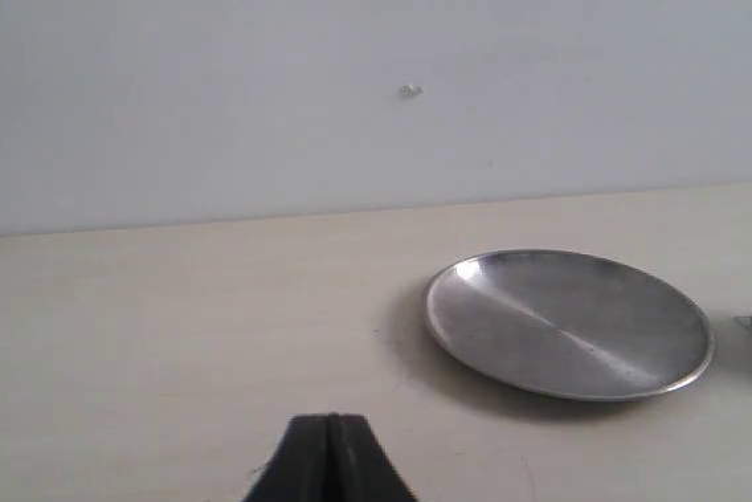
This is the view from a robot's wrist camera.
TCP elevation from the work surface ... 196 mm
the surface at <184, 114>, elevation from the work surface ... 119 mm
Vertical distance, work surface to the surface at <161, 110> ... 124 mm
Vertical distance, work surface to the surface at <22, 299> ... 0 mm
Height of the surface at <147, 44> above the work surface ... 184 mm
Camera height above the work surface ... 284 mm
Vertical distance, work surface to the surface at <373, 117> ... 104 mm
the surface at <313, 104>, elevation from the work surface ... 121 mm
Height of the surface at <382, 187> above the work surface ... 29 mm
